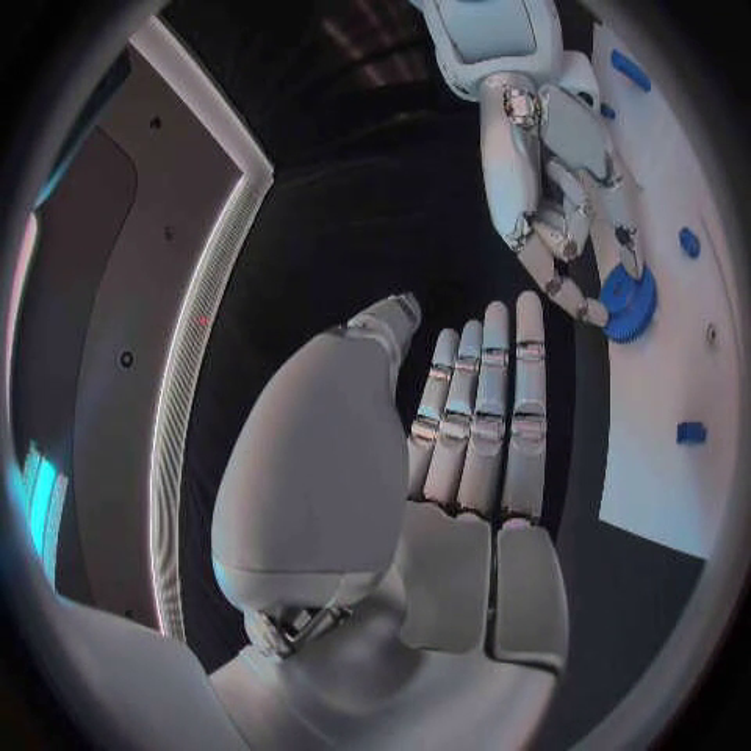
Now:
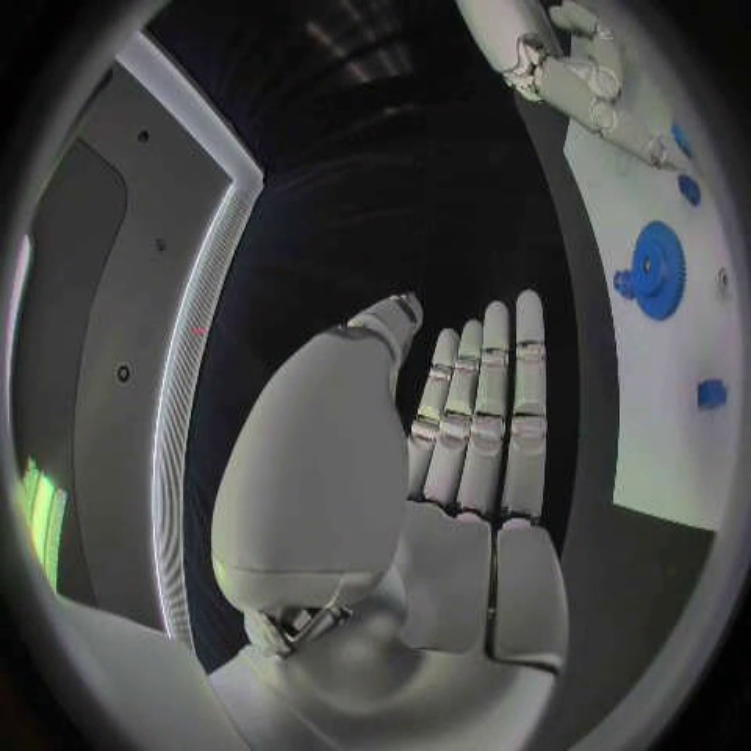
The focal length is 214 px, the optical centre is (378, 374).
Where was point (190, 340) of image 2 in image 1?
[193, 330]
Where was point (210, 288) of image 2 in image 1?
[216, 280]
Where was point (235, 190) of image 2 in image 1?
[245, 183]
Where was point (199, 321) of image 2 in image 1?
[204, 312]
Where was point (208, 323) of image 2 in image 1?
[213, 314]
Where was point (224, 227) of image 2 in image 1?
[232, 220]
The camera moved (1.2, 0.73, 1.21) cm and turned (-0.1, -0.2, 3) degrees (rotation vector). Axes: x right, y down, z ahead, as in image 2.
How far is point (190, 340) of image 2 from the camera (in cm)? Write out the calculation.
In image 1: (193, 330)
Lens distortion: too large to triangulate
Depth: about 87.5 cm
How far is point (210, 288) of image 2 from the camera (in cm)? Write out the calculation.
In image 1: (216, 280)
Lens distortion: too large to triangulate
Depth: about 96.9 cm
